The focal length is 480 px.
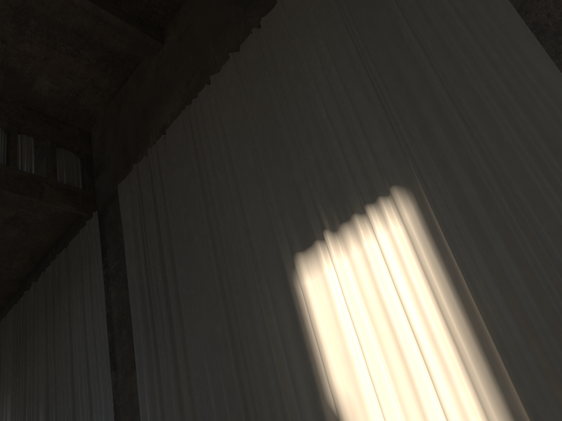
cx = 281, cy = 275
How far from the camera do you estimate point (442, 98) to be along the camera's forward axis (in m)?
5.35

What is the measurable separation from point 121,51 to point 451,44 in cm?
832

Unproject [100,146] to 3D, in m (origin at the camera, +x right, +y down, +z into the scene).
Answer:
(-4.58, -3.27, 12.20)

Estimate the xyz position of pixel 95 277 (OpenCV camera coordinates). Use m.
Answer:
(-4.11, 0.03, 10.68)

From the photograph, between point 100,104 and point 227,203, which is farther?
point 100,104

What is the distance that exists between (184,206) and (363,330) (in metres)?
4.53

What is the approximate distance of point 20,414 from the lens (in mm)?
12196

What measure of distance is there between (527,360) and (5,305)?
15.4 m

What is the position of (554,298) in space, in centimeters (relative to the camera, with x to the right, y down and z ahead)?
(238, 20, 420)

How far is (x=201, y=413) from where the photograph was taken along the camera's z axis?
730 cm

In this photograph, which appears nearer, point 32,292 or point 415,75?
point 415,75

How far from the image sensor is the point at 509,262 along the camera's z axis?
4.54 m

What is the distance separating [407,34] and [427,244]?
8.75 feet

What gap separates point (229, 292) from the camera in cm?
731

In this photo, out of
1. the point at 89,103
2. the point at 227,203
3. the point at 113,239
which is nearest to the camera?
the point at 227,203

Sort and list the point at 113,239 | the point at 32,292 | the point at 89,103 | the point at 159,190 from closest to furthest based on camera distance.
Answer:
the point at 159,190
the point at 113,239
the point at 89,103
the point at 32,292

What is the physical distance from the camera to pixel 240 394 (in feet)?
22.0

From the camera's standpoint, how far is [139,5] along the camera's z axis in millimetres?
10208

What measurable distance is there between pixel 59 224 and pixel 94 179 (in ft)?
5.02

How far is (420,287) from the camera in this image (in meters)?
5.14

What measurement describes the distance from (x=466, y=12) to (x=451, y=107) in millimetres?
1093

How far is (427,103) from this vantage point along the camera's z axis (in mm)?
5498

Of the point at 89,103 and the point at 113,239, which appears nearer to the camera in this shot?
the point at 113,239
